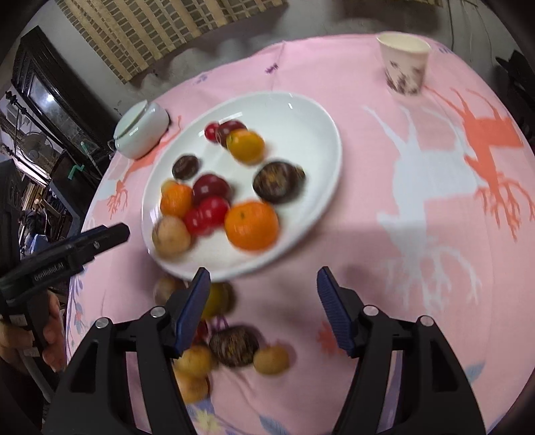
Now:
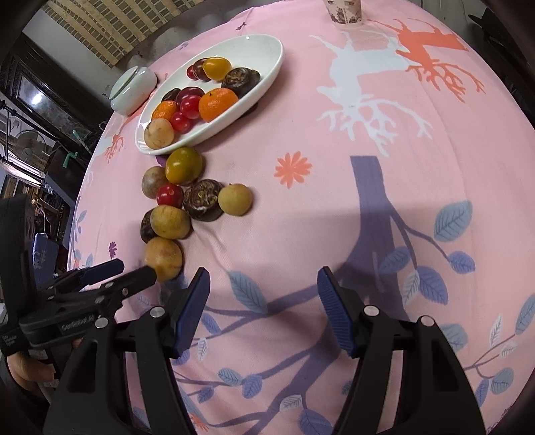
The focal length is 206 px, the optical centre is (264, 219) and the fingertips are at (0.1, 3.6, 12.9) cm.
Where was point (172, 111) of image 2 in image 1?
[187, 205]
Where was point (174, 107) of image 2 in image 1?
[189, 199]
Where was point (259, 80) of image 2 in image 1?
[305, 188]
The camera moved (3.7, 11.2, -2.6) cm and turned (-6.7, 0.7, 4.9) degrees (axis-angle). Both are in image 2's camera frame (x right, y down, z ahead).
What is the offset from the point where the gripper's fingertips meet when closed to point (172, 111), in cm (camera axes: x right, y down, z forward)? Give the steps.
Same point in image 1: (187, 205)
Lens distortion: too large to triangulate
Depth: about 22.9 cm
Right of the camera: about -12.4 cm
Down from the camera: about -14.5 cm
Offset = (right, down, depth) - fingertips = (-12.4, -14.5, 22.9) - (0.1, 3.6, 12.9) = (-12.5, -18.1, 10.0) cm
If I closed now, would that point be between the fingertips? no
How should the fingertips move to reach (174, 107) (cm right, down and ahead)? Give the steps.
Same point in image 1: (189, 199)
Lens distortion: too large to triangulate
Depth: about 23.0 cm
Right of the camera: about -12.3 cm
Down from the camera: about -15.1 cm
Offset = (right, down, depth) - fingertips = (-12.3, -15.1, 23.0) - (0.1, 3.6, 12.9) = (-12.4, -18.7, 10.1) cm
If I closed now, would that point be between the fingertips? no
